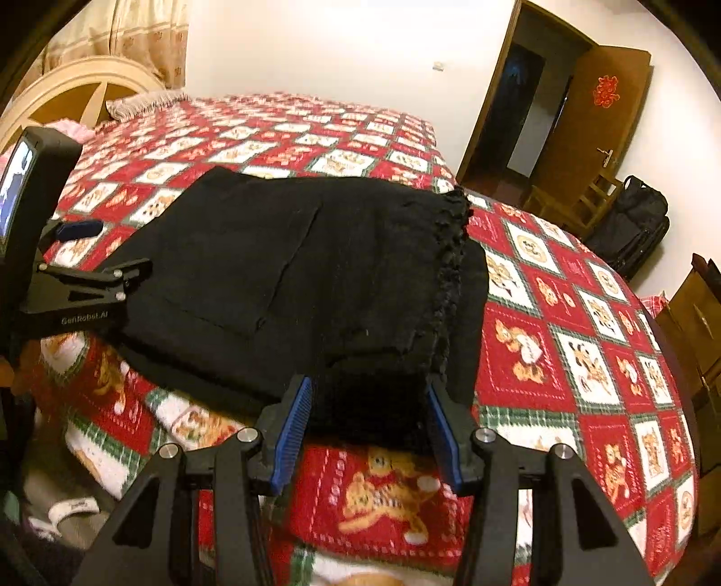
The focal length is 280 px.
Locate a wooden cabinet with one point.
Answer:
(699,316)

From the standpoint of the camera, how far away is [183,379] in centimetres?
13.1

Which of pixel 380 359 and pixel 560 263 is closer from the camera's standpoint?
pixel 380 359

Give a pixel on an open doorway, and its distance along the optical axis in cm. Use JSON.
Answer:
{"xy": [527, 104], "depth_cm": 248.9}

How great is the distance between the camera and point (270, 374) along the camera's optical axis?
13.4 cm

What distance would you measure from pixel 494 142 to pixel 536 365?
404.0 centimetres

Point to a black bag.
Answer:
(636, 226)

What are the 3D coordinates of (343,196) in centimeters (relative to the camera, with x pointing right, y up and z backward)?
(-1.5, 8.3, -19.1)

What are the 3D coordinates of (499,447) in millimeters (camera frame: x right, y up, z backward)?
(40, -40, -66)

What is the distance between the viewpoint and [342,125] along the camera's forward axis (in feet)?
2.104

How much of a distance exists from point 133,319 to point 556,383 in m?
0.304

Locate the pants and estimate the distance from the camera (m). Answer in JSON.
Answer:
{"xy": [293, 253], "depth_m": 0.176}

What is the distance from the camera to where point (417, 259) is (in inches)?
5.45

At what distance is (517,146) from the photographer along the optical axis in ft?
9.964

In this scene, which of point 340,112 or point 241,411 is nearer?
point 241,411

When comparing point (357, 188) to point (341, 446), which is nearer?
point (341, 446)

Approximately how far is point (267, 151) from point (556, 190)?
231.4 centimetres

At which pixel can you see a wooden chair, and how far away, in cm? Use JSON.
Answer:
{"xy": [586, 199], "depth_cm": 136.5}

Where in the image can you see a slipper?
(68, 510)

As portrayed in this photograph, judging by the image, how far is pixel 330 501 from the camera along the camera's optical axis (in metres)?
0.107

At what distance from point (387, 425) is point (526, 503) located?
0.317 ft

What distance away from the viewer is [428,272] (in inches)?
5.28

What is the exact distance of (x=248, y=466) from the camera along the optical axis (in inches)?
2.49
